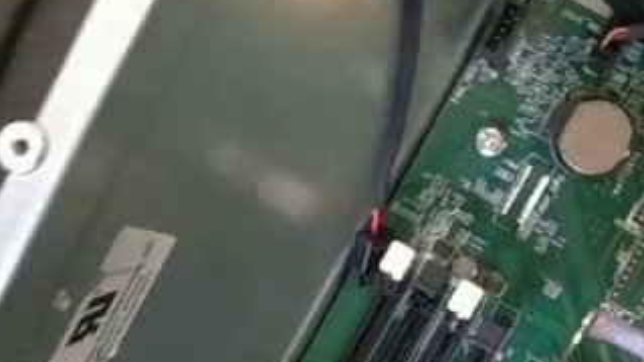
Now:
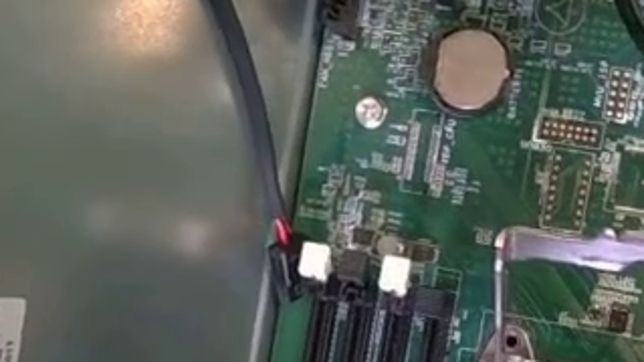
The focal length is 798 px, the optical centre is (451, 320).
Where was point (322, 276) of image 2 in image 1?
[397, 275]
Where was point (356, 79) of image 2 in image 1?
[487, 107]
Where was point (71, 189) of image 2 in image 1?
[245, 151]
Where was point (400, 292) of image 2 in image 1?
[463, 315]
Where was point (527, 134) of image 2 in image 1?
[624, 213]
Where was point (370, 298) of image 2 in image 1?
[432, 310]
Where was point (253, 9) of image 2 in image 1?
[431, 21]
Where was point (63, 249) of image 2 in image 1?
[218, 201]
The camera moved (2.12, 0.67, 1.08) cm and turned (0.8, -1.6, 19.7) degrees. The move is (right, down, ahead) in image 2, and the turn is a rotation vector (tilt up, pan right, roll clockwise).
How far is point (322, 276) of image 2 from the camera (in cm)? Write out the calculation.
In image 1: (397, 275)
Lens distortion: small
With the camera's turn undone = (397, 275) rotated by (-0.8, 1.6, -19.7) degrees = (409, 303)
Shift in x = 409 - 322 = 87 px
Pixels from centre = 409 - 451 = -42 px
Depth = (focal length * move right - pixels from centre * move ahead) / shift = (798 * 2.12 - (-42) * 1.08) / 87 = (1691.76 - (-45.36)) / 87 = 1737.12 / 87 = 20.0 cm
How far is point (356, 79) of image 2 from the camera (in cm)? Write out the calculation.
In image 1: (487, 107)
Lens distortion: small
With the camera's turn undone = (487, 107) rotated by (-0.8, 1.6, -19.7) degrees = (437, 115)
Shift in x = 437 - 356 = 81 px
Pixels from centre = 437 - 451 = -14 px
Depth = (focal length * move right - pixels from centre * move ahead) / shift = (798 * 2.12 - (-14) * 1.08) / 81 = (1691.76 - (-15.12)) / 81 = 1706.88 / 81 = 21.1 cm
